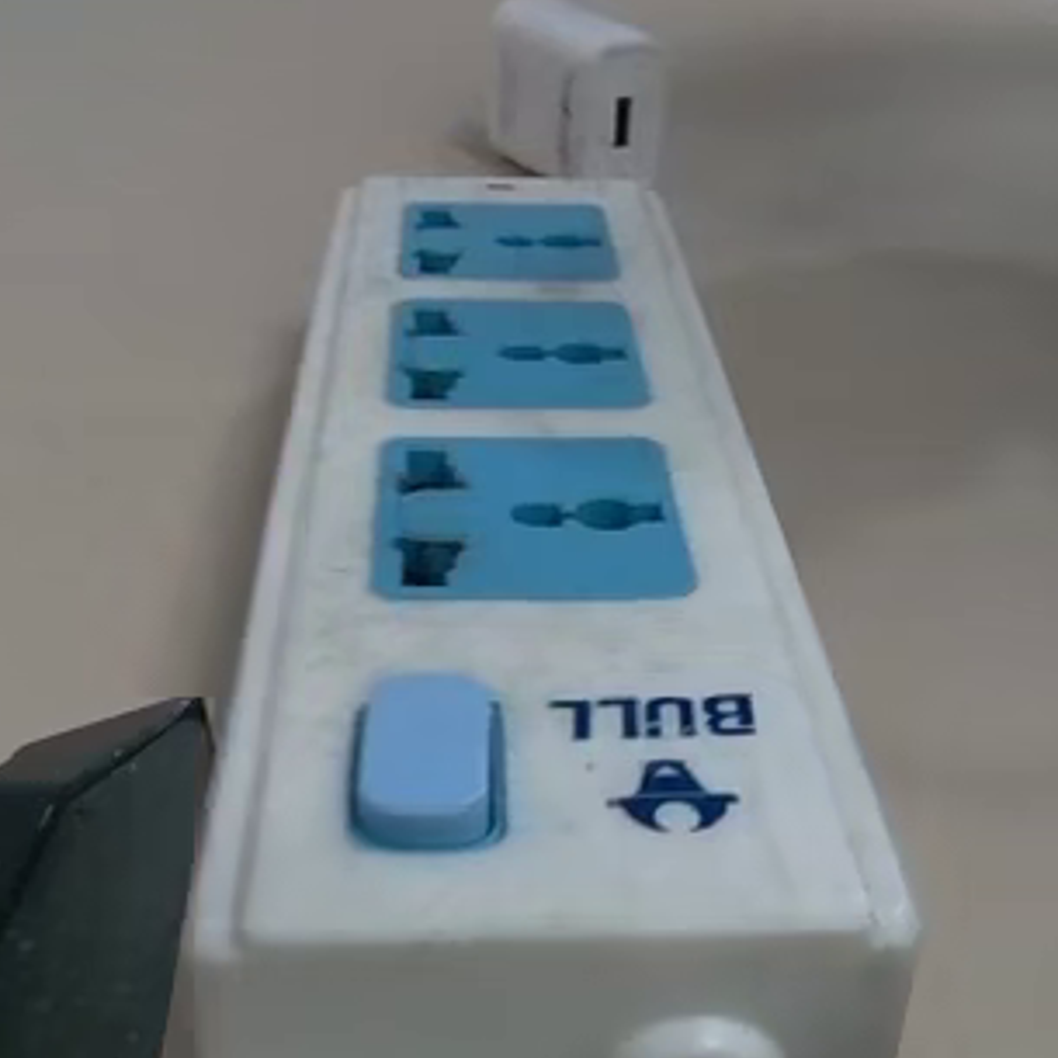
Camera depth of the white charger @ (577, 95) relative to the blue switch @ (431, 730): farther.
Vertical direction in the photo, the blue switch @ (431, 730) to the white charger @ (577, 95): up.
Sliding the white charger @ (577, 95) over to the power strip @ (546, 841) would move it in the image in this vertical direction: down.
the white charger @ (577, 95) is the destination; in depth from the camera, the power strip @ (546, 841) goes farther
